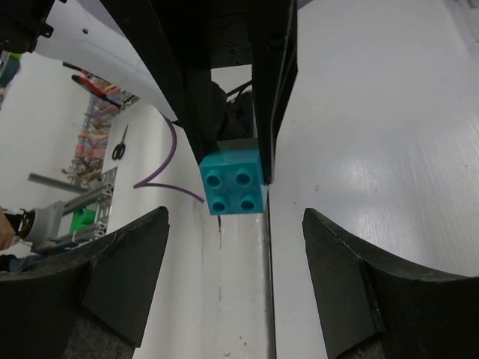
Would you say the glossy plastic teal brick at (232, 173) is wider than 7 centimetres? nope
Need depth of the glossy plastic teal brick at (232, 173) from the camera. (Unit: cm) approx. 15.3 centimetres
